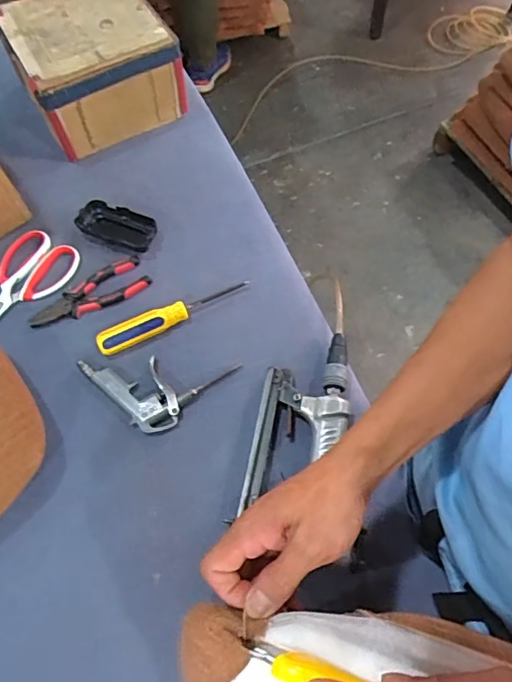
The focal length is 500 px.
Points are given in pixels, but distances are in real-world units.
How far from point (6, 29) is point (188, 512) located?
73.3cm

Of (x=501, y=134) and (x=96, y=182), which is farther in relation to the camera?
(x=501, y=134)

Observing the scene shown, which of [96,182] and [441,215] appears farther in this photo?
[441,215]

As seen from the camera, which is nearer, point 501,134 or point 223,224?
point 223,224

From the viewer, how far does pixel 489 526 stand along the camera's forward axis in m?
0.360

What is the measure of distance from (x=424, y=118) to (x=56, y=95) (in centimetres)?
147.1

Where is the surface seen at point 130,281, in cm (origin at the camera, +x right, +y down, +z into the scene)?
(-16.5, -8.0, 66.0)

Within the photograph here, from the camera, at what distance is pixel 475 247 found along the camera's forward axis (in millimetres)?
1527

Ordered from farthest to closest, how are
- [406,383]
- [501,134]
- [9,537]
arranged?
[501,134] → [9,537] → [406,383]

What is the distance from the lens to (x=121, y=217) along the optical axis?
701 millimetres

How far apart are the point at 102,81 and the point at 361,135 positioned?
1307 millimetres

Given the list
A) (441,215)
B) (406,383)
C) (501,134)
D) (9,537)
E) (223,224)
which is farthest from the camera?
(441,215)

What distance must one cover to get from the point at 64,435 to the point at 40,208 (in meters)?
0.340

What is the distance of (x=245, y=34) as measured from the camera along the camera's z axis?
1796mm

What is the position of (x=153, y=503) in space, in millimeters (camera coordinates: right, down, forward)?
(-110, 174, 548)

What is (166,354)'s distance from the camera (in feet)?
2.034

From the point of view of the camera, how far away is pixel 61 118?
0.693 metres

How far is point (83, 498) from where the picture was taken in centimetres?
54.5

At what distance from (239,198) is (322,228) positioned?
0.917m

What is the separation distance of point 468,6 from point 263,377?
204.9 centimetres

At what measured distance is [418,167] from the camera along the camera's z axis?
5.410 ft

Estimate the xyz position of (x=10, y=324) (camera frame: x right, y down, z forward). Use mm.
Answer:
(-314, -21, 640)

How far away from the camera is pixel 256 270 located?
2.183ft
